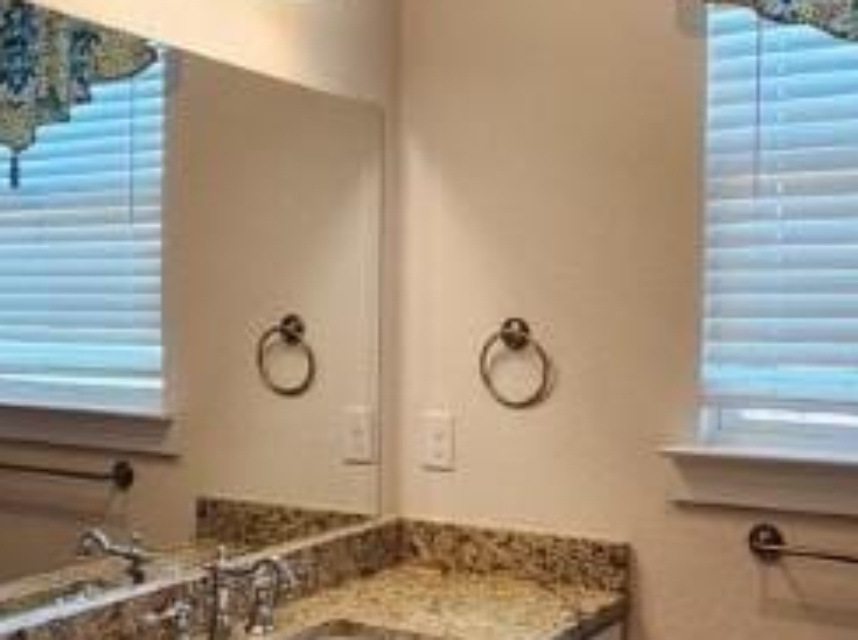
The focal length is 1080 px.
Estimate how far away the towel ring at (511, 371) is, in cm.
223.6
